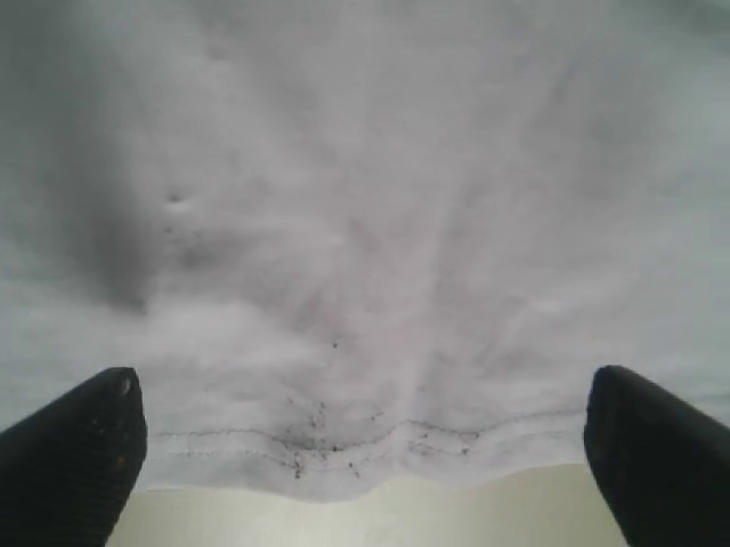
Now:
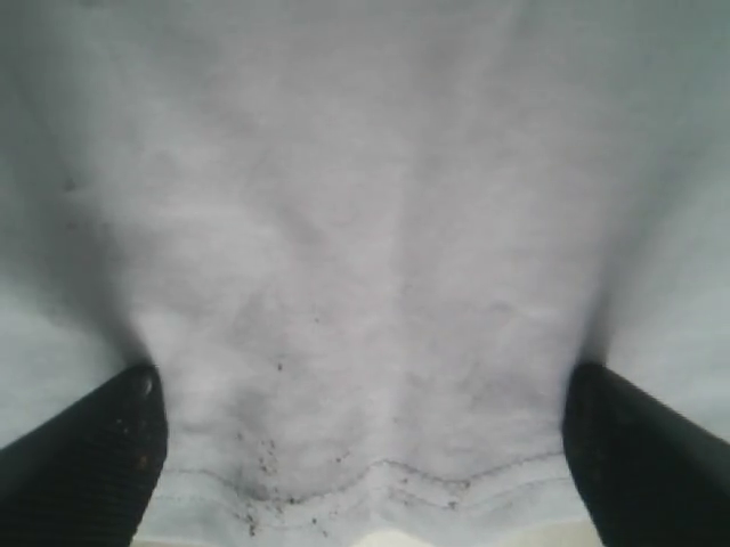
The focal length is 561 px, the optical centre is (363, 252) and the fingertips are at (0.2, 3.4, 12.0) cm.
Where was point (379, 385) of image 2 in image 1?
[410, 360]
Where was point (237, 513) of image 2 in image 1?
[284, 461]
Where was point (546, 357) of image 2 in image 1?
[550, 340]
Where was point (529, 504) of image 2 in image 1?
[521, 451]
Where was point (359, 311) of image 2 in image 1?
[401, 302]
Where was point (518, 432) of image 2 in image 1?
[519, 396]
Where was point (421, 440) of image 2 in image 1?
[442, 403]
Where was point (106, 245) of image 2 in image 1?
[197, 247]
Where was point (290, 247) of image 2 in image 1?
[349, 252]
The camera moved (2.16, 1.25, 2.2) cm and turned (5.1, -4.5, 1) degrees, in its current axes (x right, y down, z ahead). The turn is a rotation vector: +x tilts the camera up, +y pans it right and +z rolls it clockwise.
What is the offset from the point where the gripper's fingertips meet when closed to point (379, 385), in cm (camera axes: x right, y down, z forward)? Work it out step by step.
In image 1: (410, 360)
Lens distortion: small
Without the rotation = (410, 360) rotated by (-5.1, 4.5, -1) degrees = (459, 413)
Disparity in x = 459 − 379 = 80 px
Pixels from centre = 459 − 363 = 96 px
Depth = (focal length × move right − pixels from centre × move ahead) ÷ disparity = (561 × 2.16 − 96 × 2.2) ÷ 80 = (1211.76 − 211.2) ÷ 80 = 1000.56 ÷ 80 = 12.5 cm
Right of the camera = (x − centre x) × depth ÷ focal length = (379 − 363) × 12.5 ÷ 561 = 0.4 cm
Down from the camera = (y − centre y) × depth ÷ focal length = (385 − 252) × 12.5 ÷ 561 = 3.0 cm
Offset = (right, down, depth) − fingertips = (0.4, 3.0, 12.5) − (0.2, 3.4, 12.0) = (0.2, -0.4, 0.5) cm
Would the fingertips close on that exact spot? maybe
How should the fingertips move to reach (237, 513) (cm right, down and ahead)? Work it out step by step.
In image 1: (284, 461)
Lens distortion: small
Without the rotation = (284, 461) rotated by (-5.1, 4.5, -1) degrees = (331, 519)
Disparity in x = 331 − 237 = 94 px
Pixels from centre = 331 − 363 = -32 px
Depth = (focal length × move right − pixels from centre × move ahead) ÷ disparity = (561 × 2.16 − (-32) × 2.2) ÷ 94 = (1211.76 − (-70.4)) ÷ 94 = 1282.16 ÷ 94 = 13.6 cm
Right of the camera = (x − centre x) × depth ÷ focal length = (237 − 363) × 13.6 ÷ 561 = -3.1 cm
Down from the camera = (y − centre y) × depth ÷ focal length = (513 − 252) × 13.6 ÷ 561 = 6.3 cm
Offset = (right, down, depth) − fingertips = (-3.1, 6.3, 13.6) − (0.2, 3.4, 12.0) = (-3.3, 2.9, 1.6) cm
Would the fingertips close on that exact spot? no
